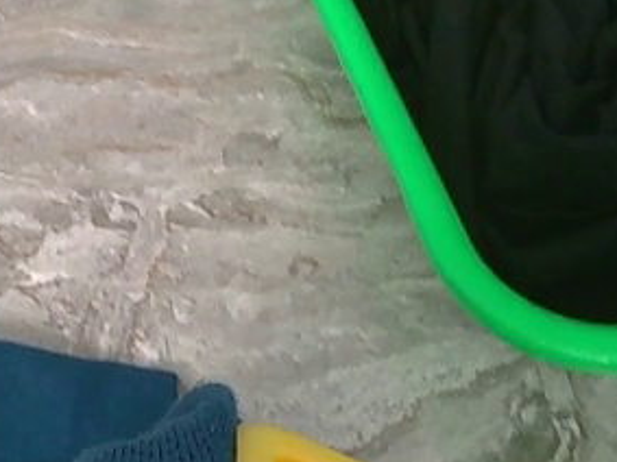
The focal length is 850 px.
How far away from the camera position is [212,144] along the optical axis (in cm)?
46.1

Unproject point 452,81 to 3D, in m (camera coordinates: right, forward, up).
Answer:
(0.061, 0.372, 0.065)

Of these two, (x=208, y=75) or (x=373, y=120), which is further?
(x=208, y=75)

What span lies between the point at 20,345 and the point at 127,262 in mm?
67

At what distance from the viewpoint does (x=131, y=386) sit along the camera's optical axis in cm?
38.9

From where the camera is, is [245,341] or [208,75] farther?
[208,75]

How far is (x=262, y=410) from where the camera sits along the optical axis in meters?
0.391

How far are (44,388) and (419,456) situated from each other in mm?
168

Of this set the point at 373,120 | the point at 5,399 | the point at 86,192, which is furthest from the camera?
the point at 86,192

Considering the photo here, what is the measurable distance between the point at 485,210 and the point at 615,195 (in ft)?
0.161

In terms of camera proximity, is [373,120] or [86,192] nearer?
[373,120]

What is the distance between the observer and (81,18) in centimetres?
51.3

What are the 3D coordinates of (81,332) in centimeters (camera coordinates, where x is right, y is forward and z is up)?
(-11.1, 41.2, -4.9)

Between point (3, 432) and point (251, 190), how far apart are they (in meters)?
0.169

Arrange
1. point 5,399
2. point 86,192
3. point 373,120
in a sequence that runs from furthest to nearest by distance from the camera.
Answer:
1. point 86,192
2. point 5,399
3. point 373,120

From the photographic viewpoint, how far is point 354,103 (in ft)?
1.536

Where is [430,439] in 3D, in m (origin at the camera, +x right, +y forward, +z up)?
(0.051, 0.381, -0.088)

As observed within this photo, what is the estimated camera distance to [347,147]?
0.455 m

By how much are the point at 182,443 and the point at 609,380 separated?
33.6 centimetres

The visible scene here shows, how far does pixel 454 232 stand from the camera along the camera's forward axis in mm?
318

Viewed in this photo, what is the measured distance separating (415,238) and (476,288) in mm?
121

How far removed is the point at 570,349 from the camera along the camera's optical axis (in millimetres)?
298

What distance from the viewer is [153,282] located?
0.423m
